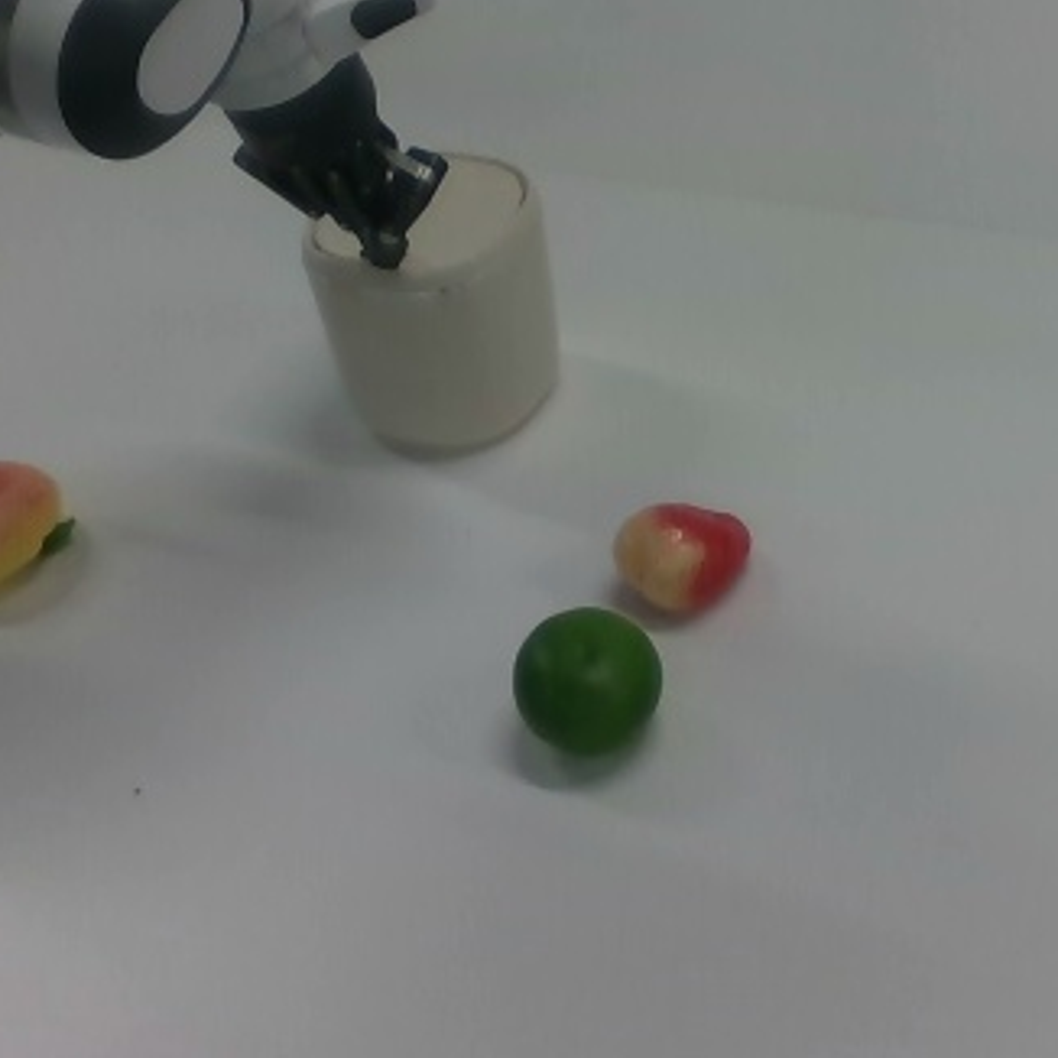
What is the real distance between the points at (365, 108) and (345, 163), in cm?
4.0
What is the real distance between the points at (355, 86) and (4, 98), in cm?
20.5
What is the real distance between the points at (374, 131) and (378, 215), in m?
0.07
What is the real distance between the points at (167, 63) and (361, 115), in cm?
17.5
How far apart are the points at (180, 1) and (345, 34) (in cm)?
12.8
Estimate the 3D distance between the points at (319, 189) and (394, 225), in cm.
4.4
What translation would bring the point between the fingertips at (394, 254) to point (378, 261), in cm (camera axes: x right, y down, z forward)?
-0.8, 0.4, -1.2
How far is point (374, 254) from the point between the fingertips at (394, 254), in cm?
1.9
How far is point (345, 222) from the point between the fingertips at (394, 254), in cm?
4.9
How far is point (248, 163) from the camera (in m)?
1.07
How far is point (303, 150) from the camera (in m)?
0.99
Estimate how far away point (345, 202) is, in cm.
105.2
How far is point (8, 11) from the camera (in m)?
0.82
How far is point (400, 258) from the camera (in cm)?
110.5
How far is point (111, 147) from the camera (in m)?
0.84
